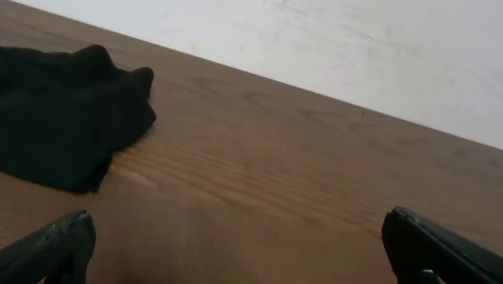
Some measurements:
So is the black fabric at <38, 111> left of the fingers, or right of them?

left

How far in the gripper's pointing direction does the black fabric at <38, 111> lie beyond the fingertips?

about 18.6 centimetres

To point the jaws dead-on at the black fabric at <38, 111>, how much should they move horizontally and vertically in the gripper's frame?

left by 18.7 centimetres, down by 5.0 centimetres

